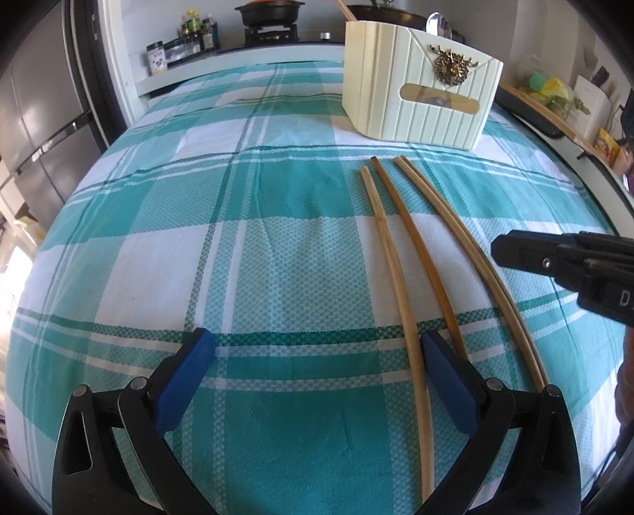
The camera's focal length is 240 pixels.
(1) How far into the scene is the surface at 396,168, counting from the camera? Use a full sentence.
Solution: The depth of the surface at 396,168 is 190 millimetres.
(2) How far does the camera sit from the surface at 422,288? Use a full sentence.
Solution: The distance between the lens and the surface at 422,288 is 126 millimetres.
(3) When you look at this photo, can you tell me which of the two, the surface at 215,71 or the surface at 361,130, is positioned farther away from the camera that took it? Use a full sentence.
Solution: Comparing the surface at 215,71 with the surface at 361,130, the object at greater depth is the surface at 215,71.
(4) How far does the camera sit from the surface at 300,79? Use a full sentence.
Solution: Seen from the camera, the surface at 300,79 lies at a depth of 370 millimetres.
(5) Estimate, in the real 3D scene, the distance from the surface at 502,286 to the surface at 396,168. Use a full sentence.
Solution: The surface at 396,168 lies at a distance from the surface at 502,286 of about 128 millimetres.
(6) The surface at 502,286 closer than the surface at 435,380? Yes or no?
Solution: no
